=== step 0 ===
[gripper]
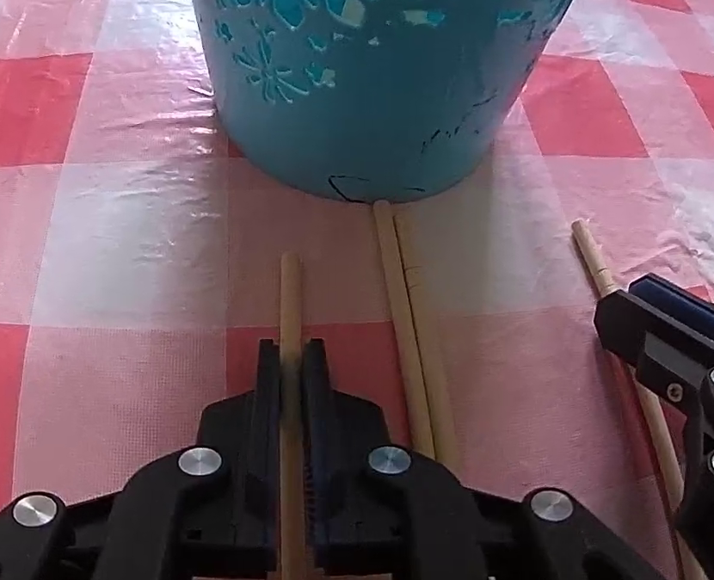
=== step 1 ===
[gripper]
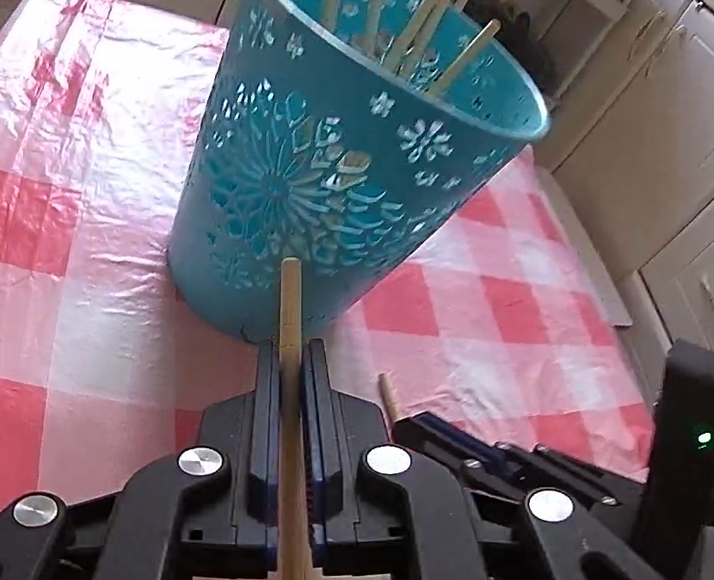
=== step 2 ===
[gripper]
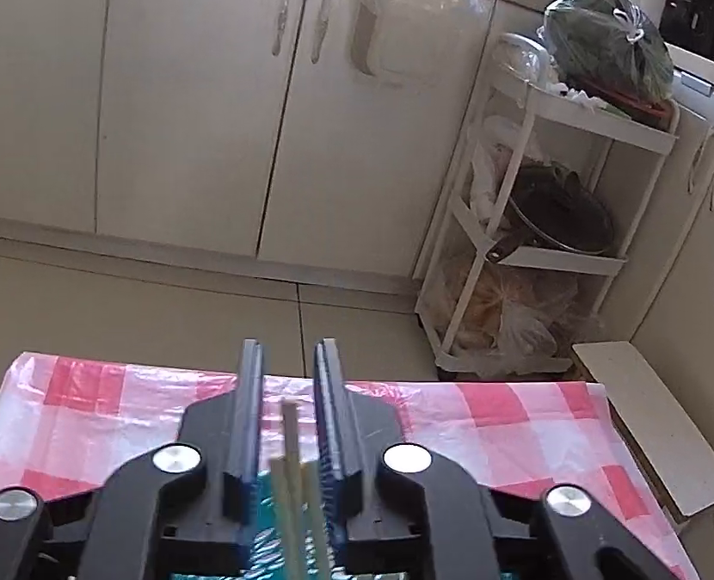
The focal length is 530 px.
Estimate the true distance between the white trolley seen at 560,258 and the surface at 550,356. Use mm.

230 mm.

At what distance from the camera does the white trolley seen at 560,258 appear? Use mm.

977 mm.

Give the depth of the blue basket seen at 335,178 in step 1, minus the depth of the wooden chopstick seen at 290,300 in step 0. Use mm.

27 mm.

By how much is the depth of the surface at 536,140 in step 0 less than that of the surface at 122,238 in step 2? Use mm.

932 mm.

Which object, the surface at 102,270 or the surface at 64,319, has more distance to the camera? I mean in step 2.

The surface at 102,270.

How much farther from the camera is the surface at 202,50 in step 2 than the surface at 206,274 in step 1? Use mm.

659 mm.

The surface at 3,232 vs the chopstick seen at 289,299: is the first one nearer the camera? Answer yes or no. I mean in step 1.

No.

